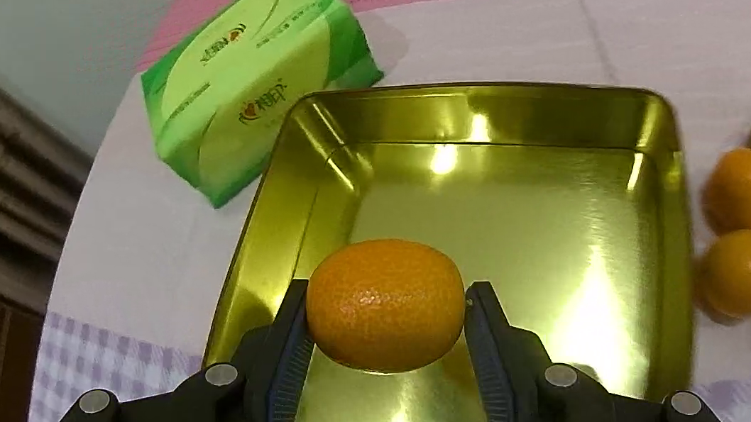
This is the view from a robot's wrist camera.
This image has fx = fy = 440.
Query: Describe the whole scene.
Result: A black two-fingered gripper holds an orange citrus fruit over a shiny gold square tray. A green tissue pack lies to the upper left of the tray, and more orange fruits sit at the right edge. The surface is covered with a pale cloth that has pink and purple checked areas.
Query: Compare the depth of the open gold tin seen at (664, 195) and the orange tangerine seen at (385, 305); which is closer to the camera?
Result: orange tangerine
Query: Find the true width of the orange tangerine seen at (385, 305). Use cm. No need to be exact. Leave out the unit.
Result: 4
Query: Report the point-to-point distance between the open gold tin seen at (664, 195) and the orange tangerine seen at (385, 305). Use cm. No need to be exact. Leave out the unit.
Result: 13
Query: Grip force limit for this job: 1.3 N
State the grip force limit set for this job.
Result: 1.3 N
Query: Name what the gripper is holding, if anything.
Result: An orange citrus fruit
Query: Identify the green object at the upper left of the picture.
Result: A pack of tissues
